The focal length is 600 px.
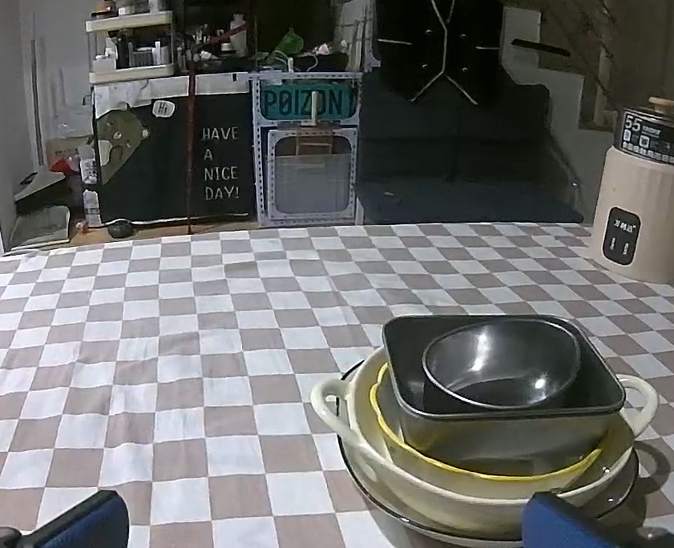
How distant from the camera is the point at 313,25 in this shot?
7.909 ft

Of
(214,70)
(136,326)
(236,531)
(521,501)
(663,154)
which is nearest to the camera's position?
(521,501)

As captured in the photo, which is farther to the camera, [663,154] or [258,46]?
[258,46]

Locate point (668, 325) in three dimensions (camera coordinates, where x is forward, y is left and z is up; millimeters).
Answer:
(585, -364, -46)

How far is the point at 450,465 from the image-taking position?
0.30 metres

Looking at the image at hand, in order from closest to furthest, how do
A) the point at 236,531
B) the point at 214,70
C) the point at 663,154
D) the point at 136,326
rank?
1. the point at 236,531
2. the point at 136,326
3. the point at 663,154
4. the point at 214,70

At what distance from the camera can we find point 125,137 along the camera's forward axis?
213.8cm

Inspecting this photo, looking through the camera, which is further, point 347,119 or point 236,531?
point 347,119

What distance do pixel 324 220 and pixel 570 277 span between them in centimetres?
169.3

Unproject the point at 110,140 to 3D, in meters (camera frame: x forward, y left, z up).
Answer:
(2.134, 0.849, 0.527)

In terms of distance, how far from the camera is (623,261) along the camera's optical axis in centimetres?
70.3

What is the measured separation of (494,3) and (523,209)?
2.644 feet

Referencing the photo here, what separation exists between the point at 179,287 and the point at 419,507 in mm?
419

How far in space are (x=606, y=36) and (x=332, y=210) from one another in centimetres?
141.7

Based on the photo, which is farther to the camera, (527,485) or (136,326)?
(136,326)

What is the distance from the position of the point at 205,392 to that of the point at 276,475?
0.11 m

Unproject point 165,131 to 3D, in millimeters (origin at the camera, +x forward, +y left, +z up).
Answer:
(2155, 637, 548)

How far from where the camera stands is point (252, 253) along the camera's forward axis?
0.72 metres

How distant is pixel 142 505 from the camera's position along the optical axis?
13.47 inches

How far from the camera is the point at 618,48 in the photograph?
2.36m

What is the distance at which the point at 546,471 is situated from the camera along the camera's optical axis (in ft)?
1.00

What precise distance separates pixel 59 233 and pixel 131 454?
2.08m

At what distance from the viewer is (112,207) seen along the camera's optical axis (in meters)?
2.23
